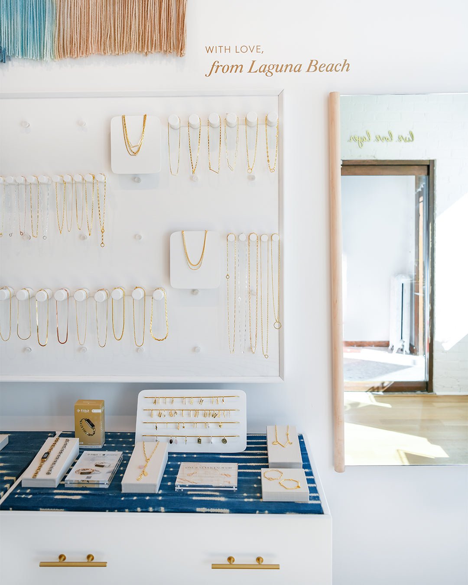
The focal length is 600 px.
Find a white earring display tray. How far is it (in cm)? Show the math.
Location: (193, 419)
Edges: (136, 414), (246, 424)
Apparent span = √((246 - 136)² + (424 - 414)²) = 110 px
Physical span ≈ 32.4 cm
Depth = focal length × physical span / apparent span = 600 × 32.4 / 110 = 176.7 cm
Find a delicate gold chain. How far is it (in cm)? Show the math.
Location: (268, 297)
Edges: (261, 238), (265, 359)
Apparent span = √((265 - 261)² + (359 - 238)²) = 121 px
Physical span ≈ 36.7 cm
Depth = focal length × physical span / apparent span = 600 × 36.7 / 121 = 182.0 cm
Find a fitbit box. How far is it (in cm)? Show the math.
Location: (90, 424)
Edges: (88, 400), (91, 448)
Apparent span = √((91 - 88)² + (448 - 400)²) = 48 px
Physical span ≈ 14.1 cm
Depth = focal length × physical span / apparent span = 600 × 14.1 / 48 = 176.2 cm
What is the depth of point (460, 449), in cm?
186.6
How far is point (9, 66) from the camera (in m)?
1.842
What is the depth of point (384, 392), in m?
1.865
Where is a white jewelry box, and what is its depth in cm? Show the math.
Location: (150, 469)
Edges: (130, 493), (160, 441)
Apparent span = √((160 - 130)² + (493 - 441)²) = 60 px
Physical span ≈ 15.7 cm
Depth = focal length × physical span / apparent span = 600 × 15.7 / 60 = 157.0 cm
